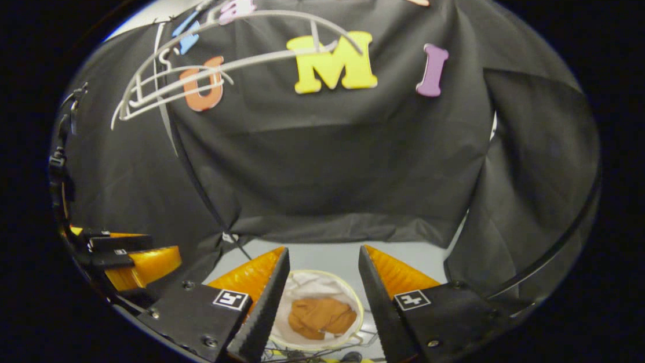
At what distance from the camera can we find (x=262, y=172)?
950 millimetres

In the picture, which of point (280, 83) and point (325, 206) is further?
point (325, 206)

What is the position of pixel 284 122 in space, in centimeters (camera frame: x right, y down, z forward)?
(-17.0, -30.0, 79.1)

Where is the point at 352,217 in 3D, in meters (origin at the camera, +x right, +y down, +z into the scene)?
(0.197, 0.269, 1.188)

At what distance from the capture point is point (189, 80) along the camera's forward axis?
24.71 inches

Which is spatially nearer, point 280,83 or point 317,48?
point 317,48

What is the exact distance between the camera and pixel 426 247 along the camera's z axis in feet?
3.459

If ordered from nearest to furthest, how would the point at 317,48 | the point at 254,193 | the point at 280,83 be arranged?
the point at 317,48
the point at 280,83
the point at 254,193

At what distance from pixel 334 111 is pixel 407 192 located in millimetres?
672

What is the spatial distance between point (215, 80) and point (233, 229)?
3.259 feet

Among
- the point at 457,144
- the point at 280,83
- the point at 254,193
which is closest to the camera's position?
the point at 280,83

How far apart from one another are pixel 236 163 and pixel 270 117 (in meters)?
0.336

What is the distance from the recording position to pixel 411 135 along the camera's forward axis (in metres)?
0.816

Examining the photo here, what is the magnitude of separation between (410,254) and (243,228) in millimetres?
1099

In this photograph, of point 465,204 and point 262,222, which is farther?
point 262,222

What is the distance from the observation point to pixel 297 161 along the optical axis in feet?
2.990

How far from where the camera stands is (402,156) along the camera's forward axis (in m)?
0.888

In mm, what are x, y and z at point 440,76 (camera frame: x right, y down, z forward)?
(552, -553, 606)

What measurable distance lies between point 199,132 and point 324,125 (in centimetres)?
66.1

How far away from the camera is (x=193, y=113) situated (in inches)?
29.42

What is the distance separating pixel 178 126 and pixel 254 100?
0.510 metres

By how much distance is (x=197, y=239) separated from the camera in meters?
1.020

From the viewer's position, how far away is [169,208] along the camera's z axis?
2.773ft
